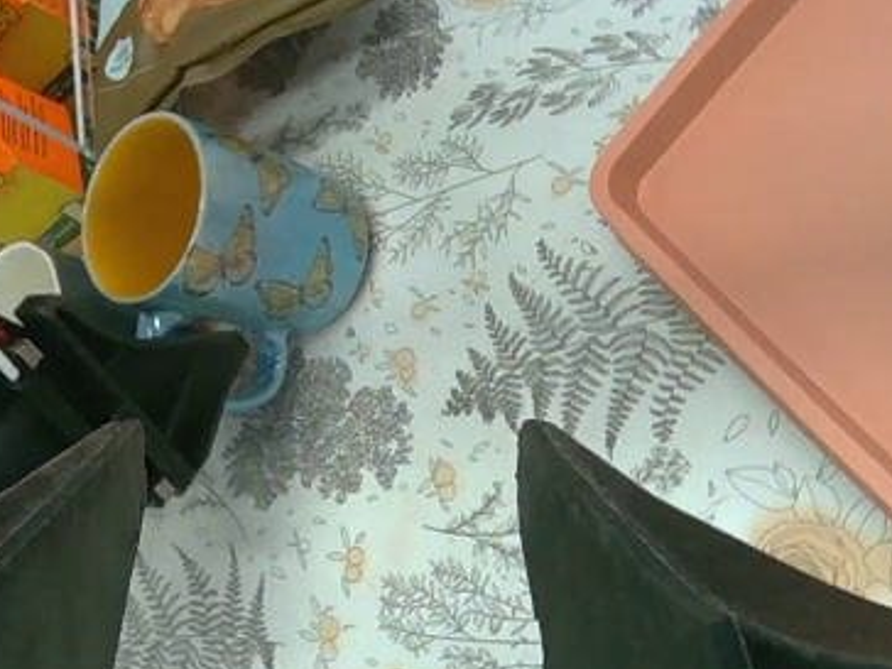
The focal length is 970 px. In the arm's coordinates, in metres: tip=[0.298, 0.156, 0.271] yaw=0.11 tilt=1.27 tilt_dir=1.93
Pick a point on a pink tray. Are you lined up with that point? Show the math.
Pink tray: at (871, 177)
Spot straight below the gripper: (780, 545)
Error right in the image: about 0.048 m
Error up in the image: about 0.123 m
Image right, in the arm's axes = (cos(yaw), sin(yaw)) = (cos(0.11), sin(0.11)) = (0.994, 0.110)
Image up, in the arm's axes = (-sin(yaw), cos(yaw)) = (-0.110, 0.994)
Move = error right * image right + error up * image up = 0.048 * (0.994, 0.110) + 0.123 * (-0.110, 0.994) = (0.034, 0.128) m
New position = tip + move = (0.298, 0.156) + (0.034, 0.128) = (0.332, 0.284) m
Distance to move = sqrt(0.034^2 + 0.128^2) = 0.132 m
Lined up (within 0.02 m)? 0.132 >= 0.02, so no
